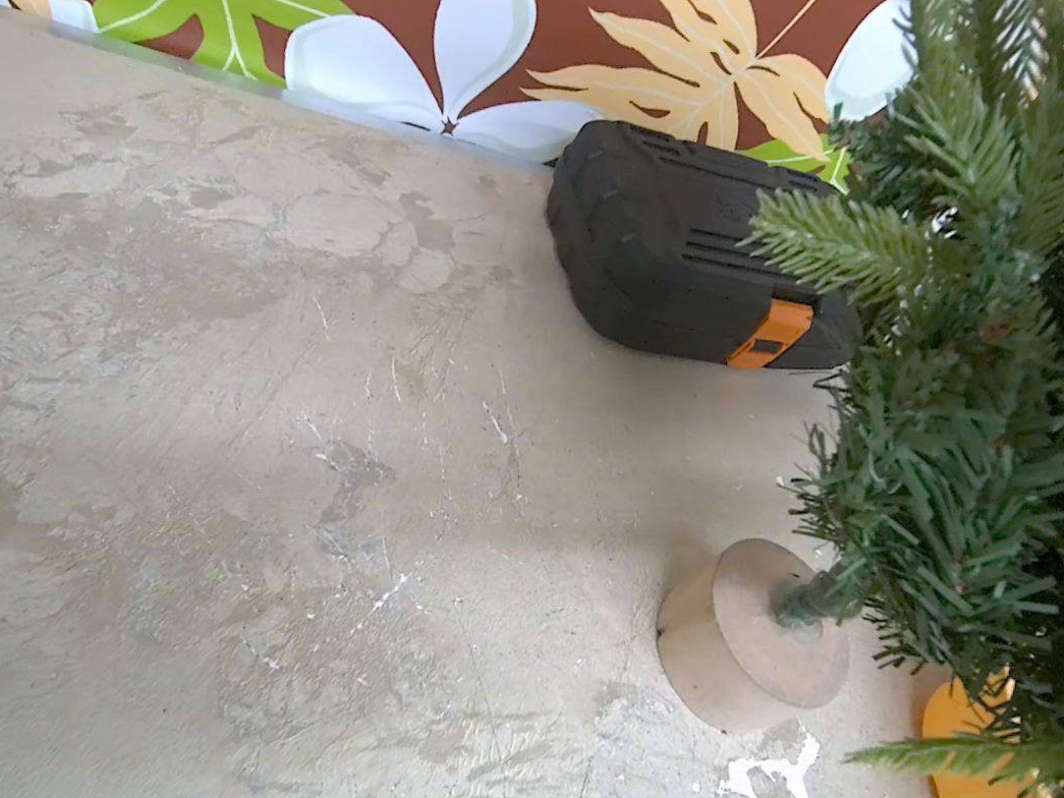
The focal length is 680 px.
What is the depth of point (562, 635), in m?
0.323
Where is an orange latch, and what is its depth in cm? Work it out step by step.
Position in the image: (774, 336)
Opposite edges: (750, 367), (799, 304)
Span in the image = sqrt((799 - 750)**2 + (367 - 304)**2) = 80 px
True span ~ 5.0 cm
Distance = focal length * true span / span in the image = 680 * 5.0 / 80 = 42.5 cm
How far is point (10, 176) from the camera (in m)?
0.325
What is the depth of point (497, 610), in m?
0.316
